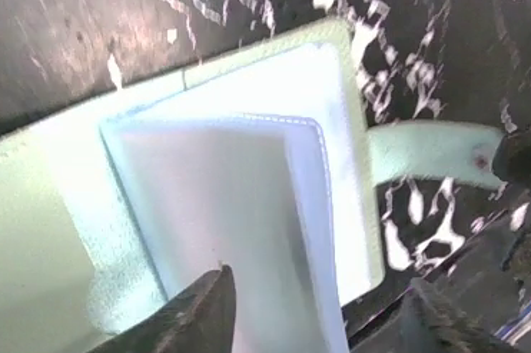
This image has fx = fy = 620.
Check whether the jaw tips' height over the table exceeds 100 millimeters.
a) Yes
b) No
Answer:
b) No
